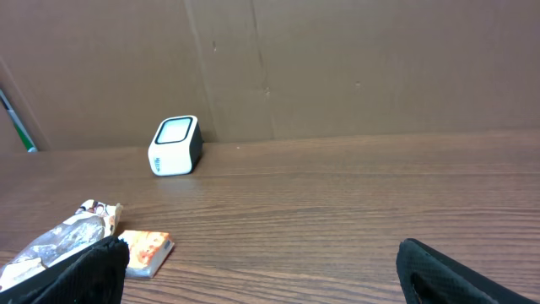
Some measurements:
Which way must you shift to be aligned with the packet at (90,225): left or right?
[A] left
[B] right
[A] left
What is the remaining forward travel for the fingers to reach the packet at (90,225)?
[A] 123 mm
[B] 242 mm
[B] 242 mm
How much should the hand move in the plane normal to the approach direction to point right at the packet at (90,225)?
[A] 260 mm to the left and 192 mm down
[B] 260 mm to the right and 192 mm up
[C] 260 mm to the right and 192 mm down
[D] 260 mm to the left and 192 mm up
[A] 260 mm to the left and 192 mm down
